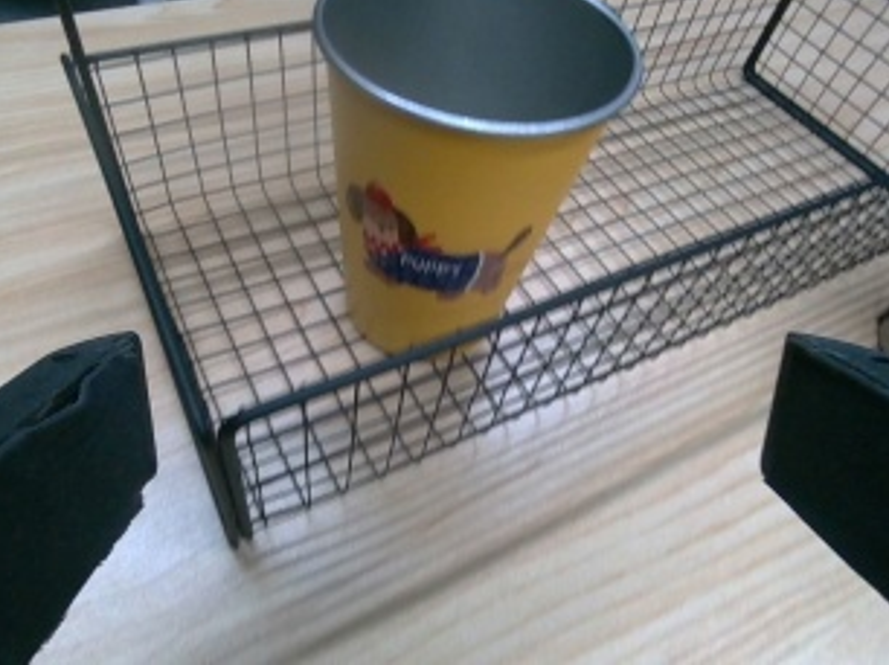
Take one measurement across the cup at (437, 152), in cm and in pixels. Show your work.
True size ≈ 6.9 cm
Endpoints: (336, 165), (598, 134)
Size in the image = sqrt((598 - 336)^2 + (165 - 134)^2) = 264 px
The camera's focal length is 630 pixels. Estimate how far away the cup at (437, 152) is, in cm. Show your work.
Depth = focal length * true size / size in the image = 630 * 6.9 / 264 = 16.5 cm
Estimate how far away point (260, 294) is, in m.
0.246
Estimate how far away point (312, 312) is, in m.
0.243
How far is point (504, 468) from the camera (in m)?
0.214
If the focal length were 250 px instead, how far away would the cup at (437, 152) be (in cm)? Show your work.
Depth = focal length * true size / size in the image = 250 * 6.9 / 264 = 6.5 cm
